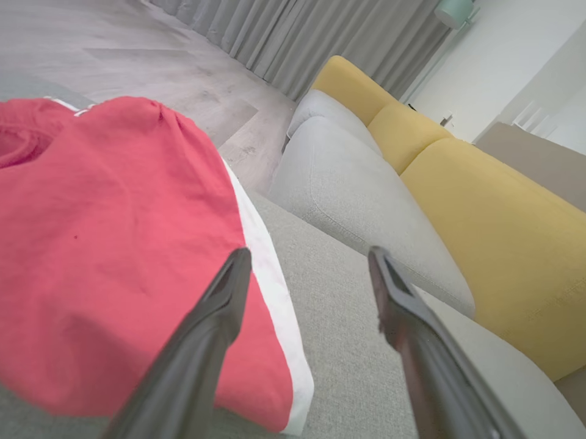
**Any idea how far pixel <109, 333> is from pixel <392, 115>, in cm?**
About 243.6 cm.

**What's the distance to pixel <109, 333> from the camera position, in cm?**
Depth: 11.1 cm.

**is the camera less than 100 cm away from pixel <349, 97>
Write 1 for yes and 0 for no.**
0

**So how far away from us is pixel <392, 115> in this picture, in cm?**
Roughly 224.9 cm.

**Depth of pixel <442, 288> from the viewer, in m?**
That's 0.680 m.

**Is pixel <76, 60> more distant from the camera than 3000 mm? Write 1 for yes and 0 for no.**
0

